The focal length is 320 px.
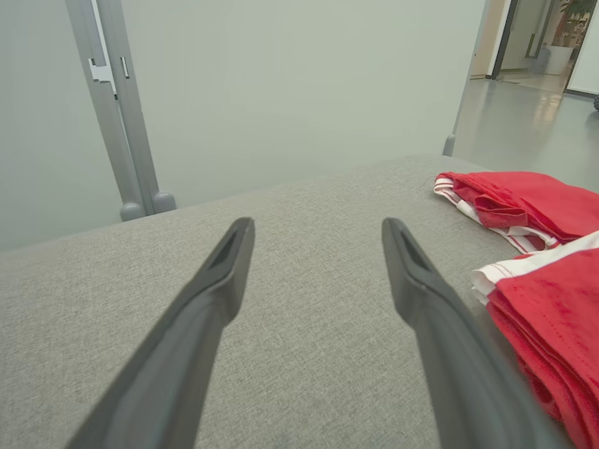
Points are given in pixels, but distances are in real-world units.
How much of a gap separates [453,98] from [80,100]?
3.240 ft

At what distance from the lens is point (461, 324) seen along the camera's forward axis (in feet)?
0.225

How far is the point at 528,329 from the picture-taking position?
181 millimetres

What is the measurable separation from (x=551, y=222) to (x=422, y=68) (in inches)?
28.25

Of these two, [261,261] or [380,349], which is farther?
[261,261]

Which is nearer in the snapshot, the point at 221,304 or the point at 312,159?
the point at 221,304

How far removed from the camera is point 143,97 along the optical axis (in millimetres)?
571

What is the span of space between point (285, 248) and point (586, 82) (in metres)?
3.960

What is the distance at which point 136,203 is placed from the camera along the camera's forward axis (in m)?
0.648

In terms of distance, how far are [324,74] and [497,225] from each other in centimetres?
55.3

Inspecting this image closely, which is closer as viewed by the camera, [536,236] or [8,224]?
[536,236]

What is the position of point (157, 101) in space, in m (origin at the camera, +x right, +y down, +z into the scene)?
(-0.263, -0.230, 0.586)

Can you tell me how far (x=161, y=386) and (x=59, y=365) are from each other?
19.6 cm

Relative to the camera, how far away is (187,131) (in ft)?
2.102

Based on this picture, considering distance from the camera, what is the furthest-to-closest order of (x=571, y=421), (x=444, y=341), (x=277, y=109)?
(x=277, y=109) → (x=571, y=421) → (x=444, y=341)

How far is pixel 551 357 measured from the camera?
0.170m

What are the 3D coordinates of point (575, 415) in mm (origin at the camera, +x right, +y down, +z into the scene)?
(142, 99, 157)

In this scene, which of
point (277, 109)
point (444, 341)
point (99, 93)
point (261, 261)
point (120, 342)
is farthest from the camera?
point (277, 109)

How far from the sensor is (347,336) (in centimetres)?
22.2

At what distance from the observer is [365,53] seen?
29.60 inches

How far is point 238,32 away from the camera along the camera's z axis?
0.595 metres

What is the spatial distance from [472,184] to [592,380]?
242 mm

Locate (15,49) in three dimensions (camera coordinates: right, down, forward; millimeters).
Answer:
(-413, -254, 442)
